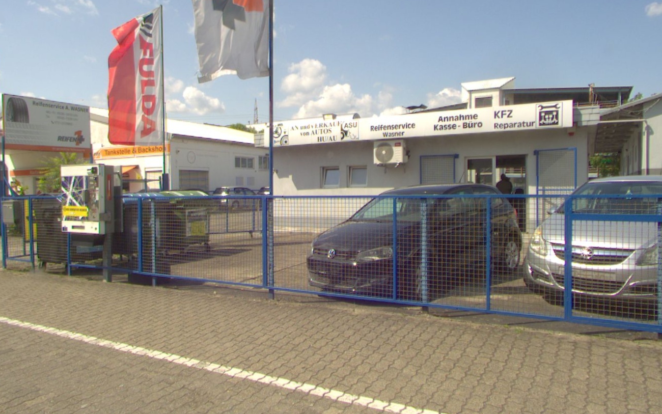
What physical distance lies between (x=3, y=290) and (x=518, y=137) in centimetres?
1226

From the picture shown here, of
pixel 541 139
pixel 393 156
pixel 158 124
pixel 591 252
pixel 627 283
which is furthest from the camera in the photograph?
pixel 393 156

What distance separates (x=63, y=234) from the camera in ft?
27.5

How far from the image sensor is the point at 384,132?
48.2ft

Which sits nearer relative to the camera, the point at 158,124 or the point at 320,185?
the point at 158,124

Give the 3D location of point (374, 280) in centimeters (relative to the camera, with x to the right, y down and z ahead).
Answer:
(52, 88, 627)

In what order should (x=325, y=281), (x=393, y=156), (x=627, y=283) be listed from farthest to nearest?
(x=393, y=156) > (x=325, y=281) > (x=627, y=283)

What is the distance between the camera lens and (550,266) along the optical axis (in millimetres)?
5806

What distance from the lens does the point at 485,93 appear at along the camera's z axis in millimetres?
75443

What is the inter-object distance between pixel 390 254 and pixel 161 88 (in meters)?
8.91

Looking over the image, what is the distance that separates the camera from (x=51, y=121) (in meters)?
9.79

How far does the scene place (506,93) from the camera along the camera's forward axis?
74815 mm

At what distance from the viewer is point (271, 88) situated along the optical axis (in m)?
6.16

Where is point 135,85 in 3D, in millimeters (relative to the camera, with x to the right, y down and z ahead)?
(-4969, -2947, 12236)

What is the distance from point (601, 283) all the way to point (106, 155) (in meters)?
31.9

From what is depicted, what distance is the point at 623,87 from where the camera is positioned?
223ft

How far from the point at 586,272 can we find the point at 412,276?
1777 mm

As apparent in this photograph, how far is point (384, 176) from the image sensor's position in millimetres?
15491

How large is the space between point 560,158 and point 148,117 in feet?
35.0

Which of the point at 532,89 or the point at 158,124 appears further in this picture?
the point at 532,89

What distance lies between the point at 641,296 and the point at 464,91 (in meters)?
78.0

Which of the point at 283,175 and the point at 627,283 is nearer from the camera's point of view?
the point at 627,283

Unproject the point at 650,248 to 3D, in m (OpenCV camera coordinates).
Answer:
(3.10, 0.39, 5.19)
